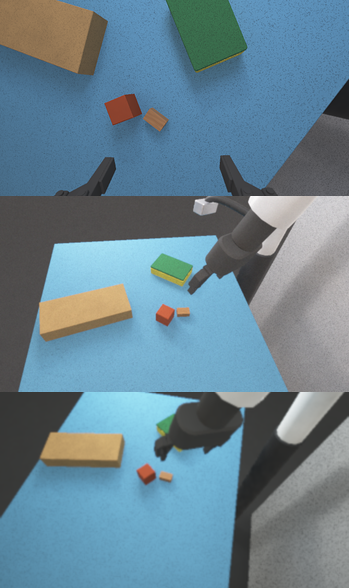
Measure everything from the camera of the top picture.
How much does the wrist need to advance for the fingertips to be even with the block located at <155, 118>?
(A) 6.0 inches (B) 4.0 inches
(B)
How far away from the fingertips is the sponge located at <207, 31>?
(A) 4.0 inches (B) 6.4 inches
(B)
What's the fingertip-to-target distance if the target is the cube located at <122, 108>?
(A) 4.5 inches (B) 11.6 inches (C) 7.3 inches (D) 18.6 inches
(A)
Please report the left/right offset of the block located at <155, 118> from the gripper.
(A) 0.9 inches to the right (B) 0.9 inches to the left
(B)
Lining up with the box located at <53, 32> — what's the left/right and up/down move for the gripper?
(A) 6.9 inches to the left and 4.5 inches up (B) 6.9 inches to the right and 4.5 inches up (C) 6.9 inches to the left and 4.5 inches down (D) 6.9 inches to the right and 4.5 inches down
(A)
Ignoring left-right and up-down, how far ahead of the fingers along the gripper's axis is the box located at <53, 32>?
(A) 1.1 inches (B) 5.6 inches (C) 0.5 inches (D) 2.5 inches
(B)
